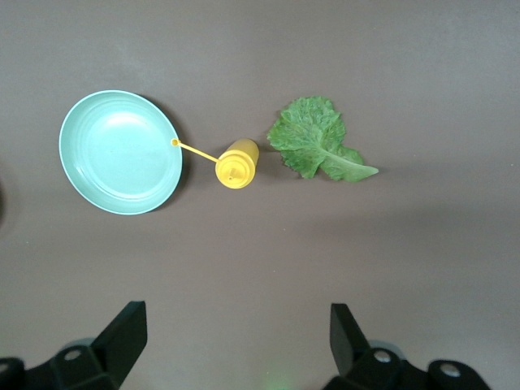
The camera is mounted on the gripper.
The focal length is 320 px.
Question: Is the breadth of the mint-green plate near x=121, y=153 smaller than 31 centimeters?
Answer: yes

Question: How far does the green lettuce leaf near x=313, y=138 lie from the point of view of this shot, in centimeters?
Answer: 47.9 centimeters

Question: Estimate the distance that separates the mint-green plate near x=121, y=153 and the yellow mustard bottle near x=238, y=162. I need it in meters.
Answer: 0.257 meters

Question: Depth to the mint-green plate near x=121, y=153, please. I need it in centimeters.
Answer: 51.7 centimeters

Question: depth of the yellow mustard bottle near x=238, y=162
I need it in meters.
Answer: 0.365 meters

